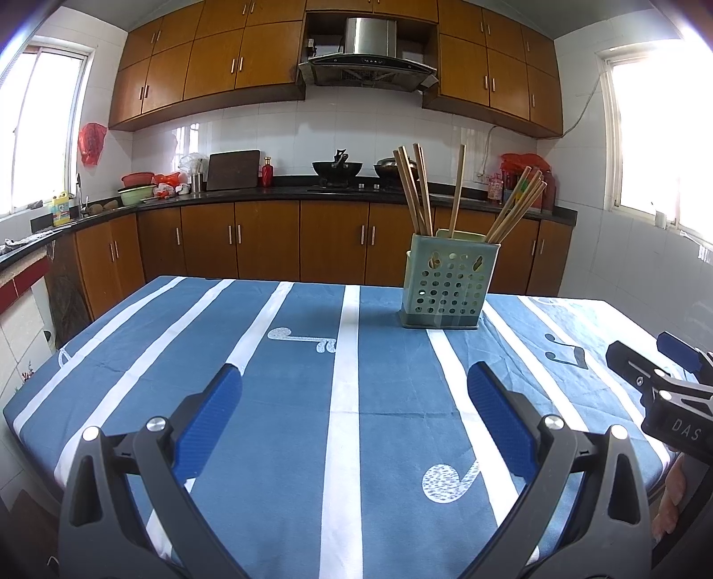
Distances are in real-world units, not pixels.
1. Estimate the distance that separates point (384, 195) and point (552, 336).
1.220 m.
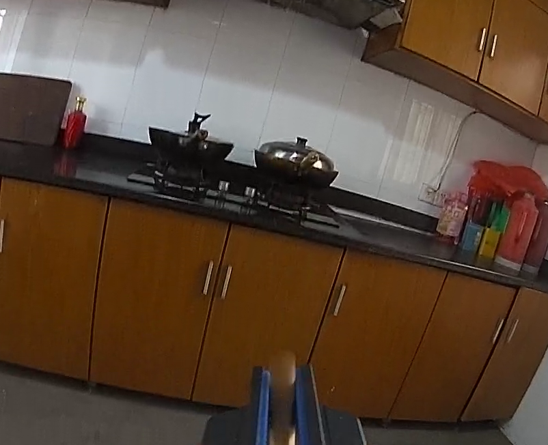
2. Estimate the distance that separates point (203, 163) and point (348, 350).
0.837 m.
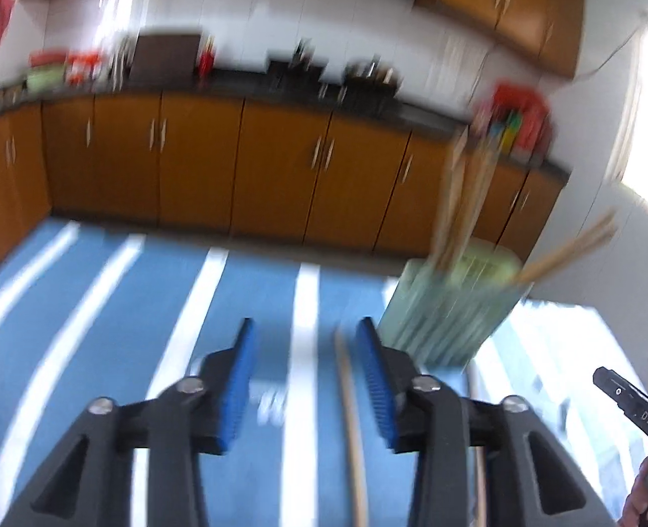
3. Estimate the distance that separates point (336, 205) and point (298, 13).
1.162 m.
